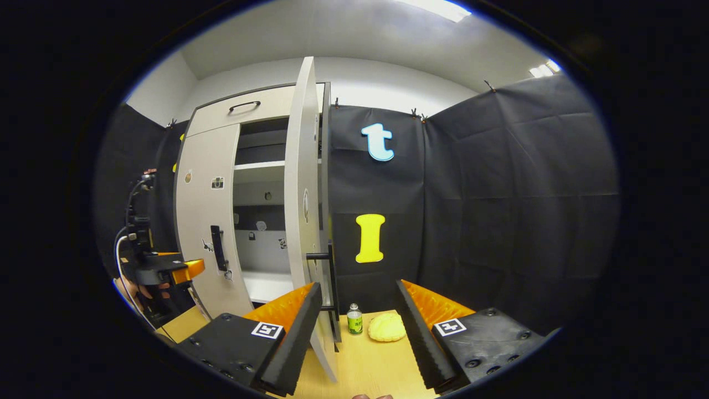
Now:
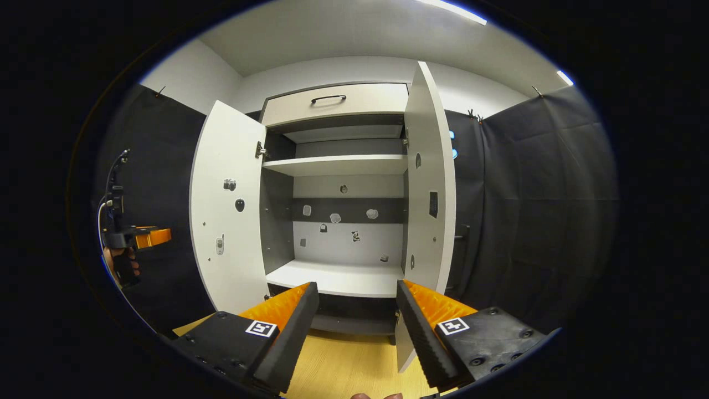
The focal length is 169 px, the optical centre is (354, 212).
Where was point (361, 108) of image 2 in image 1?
[275, 113]
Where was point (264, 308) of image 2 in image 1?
on the gripper
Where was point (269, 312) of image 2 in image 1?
on the gripper
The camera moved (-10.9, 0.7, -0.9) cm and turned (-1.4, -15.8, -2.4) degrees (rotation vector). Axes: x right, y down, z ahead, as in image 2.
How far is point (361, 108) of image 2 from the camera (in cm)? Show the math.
Match in image 1: (275, 113)
Lens distortion: too large to triangulate
Depth ~ 33.3 cm
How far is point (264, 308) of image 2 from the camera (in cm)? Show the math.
Match in image 1: it moves with the camera, so can't triangulate
Depth ~ 8.0 cm
